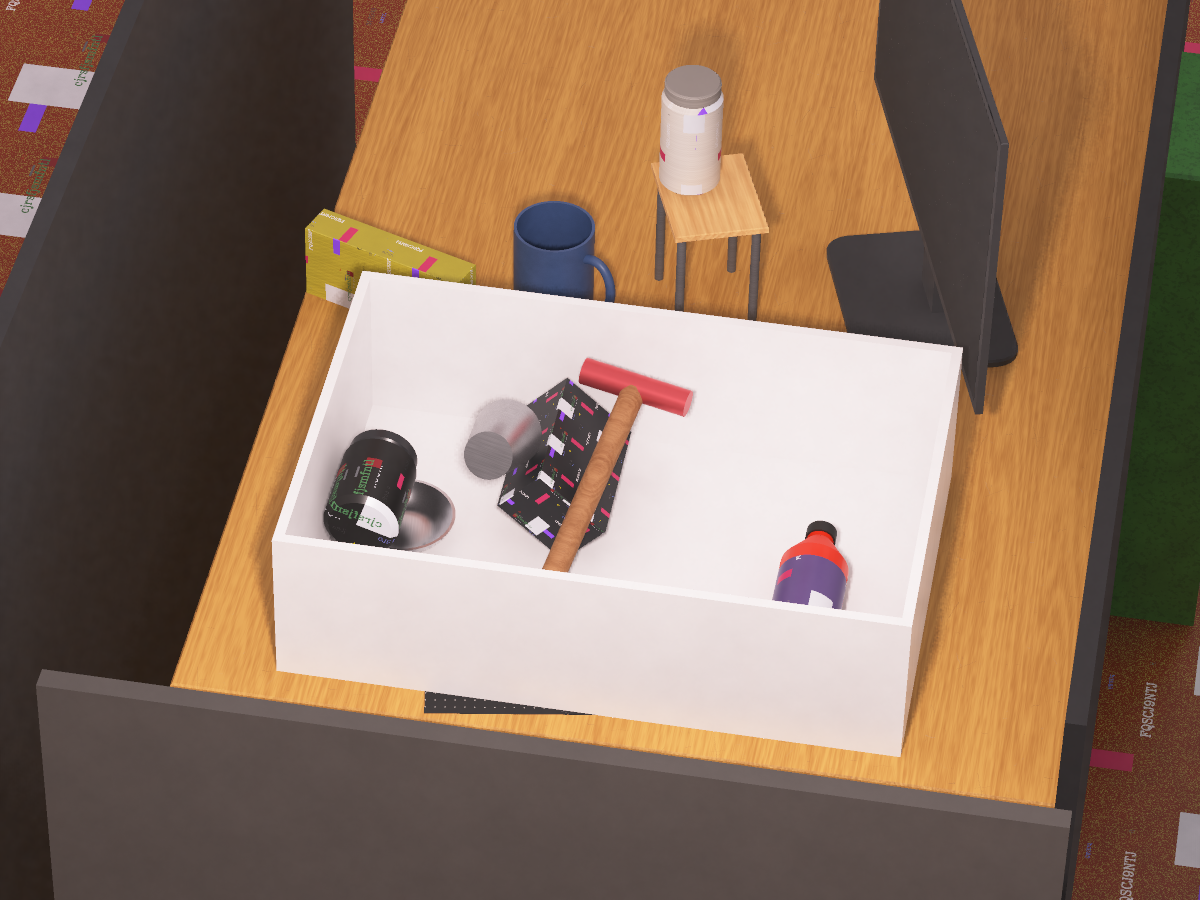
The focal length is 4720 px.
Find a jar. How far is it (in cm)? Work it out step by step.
Position in the image: (691, 130)
Endpoints: (689, 195), (693, 65)
Size in pixels = sqrt((693 - 689)^2 + (195 - 65)^2) = 130 px
True size ≈ 13.6 cm
Depth = focal length * true size / size in pixels = 4720 * 13.6 / 130 = 493.8 cm
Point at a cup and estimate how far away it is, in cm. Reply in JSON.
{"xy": [502, 439], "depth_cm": 449.4}
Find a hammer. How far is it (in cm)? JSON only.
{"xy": [609, 446], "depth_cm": 458.9}
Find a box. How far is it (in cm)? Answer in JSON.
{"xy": [560, 465], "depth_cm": 458.7}
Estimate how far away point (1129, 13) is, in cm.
531.3
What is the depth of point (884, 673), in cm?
436.6
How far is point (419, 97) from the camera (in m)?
5.174
